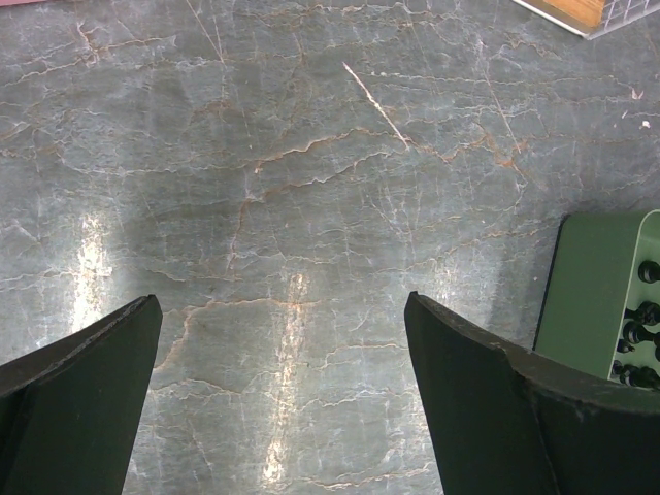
Answer left or right: which side of the hand is the green tray near x=609, y=241 on in the photo?
right
Is the claw right of the black pawn near x=652, y=272?
no
